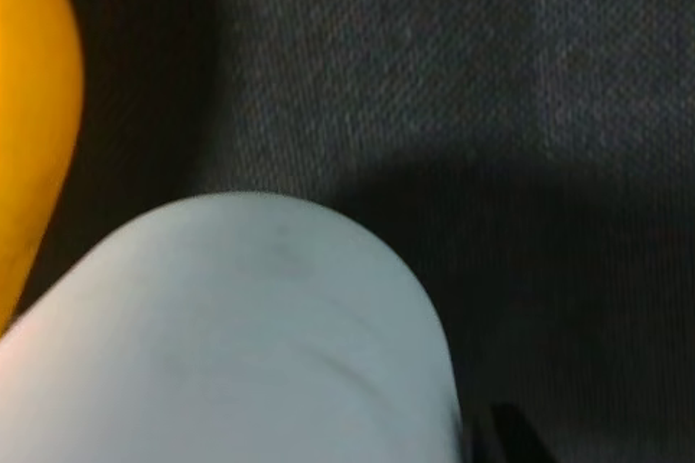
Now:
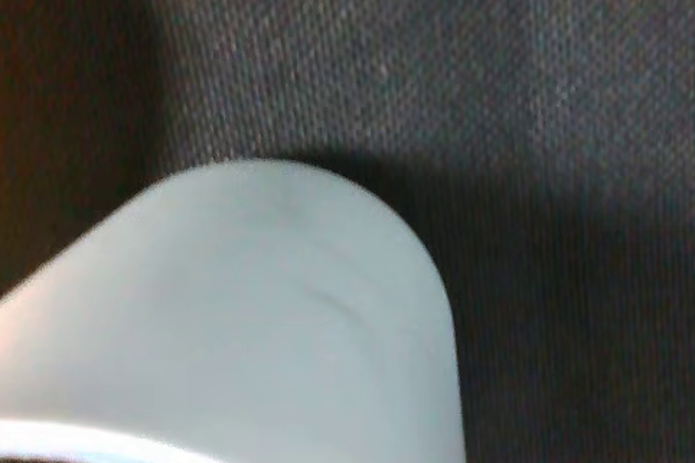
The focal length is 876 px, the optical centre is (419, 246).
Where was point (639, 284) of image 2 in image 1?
[630, 220]
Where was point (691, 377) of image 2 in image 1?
[677, 304]
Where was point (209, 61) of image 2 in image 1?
[259, 23]
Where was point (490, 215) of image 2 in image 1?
[500, 158]
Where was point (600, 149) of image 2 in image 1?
[595, 100]
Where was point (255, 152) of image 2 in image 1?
[297, 109]
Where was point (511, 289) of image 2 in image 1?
[518, 224]
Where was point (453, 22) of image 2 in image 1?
out of view
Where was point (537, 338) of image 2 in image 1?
[541, 268]
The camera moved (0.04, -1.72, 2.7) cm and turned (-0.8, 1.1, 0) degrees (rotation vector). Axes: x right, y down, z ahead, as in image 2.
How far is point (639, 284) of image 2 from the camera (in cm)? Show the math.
Same point in image 1: (630, 220)
Lens distortion: small
Corrected for the turn = (630, 220) rotated by (0.8, -1.1, 0) degrees = (612, 208)
Shift in y = 208 - 284 = -76 px
Pixels from centre = 208 - 246 = -38 px
Depth = (focal length * move down - pixels from centre * move ahead) / shift = (876 * (-1.72) - (-38) * 2.7) / (-76) = (-1506.72 - (-102.6)) / (-76) = -1404.12 / (-76) = 18.5 cm
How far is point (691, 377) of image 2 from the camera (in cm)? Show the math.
Same point in image 1: (677, 304)
Lens distortion: small
Corrected for the turn = (677, 304) rotated by (0.8, -1.1, 0) degrees = (659, 291)
Shift in y = 291 - 377 = -86 px
Pixels from centre = 291 - 246 = 45 px
Depth = (focal length * move down - pixels from centre * move ahead) / shift = (876 * (-1.72) - 45 * 2.7) / (-86) = (-1506.72 - 121.5) / (-86) = -1628.22 / (-86) = 18.9 cm
